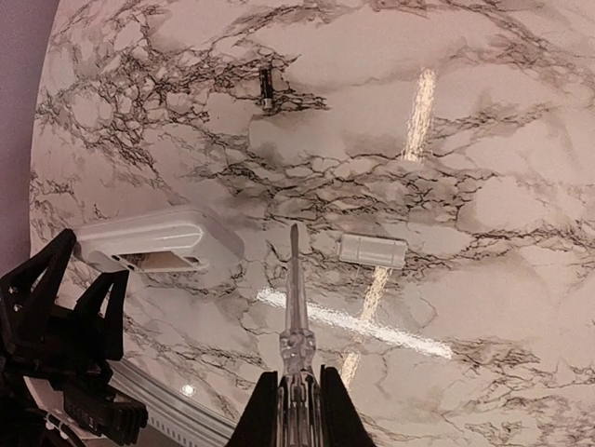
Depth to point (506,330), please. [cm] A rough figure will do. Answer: roughly 23 centimetres
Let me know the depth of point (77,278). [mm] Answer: roughly 437 millimetres
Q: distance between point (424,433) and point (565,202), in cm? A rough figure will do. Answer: roughly 26 centimetres
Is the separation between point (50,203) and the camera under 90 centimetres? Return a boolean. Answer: true
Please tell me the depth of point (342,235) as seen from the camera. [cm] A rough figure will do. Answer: roughly 27 centimetres
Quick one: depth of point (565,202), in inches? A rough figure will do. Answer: roughly 8 inches
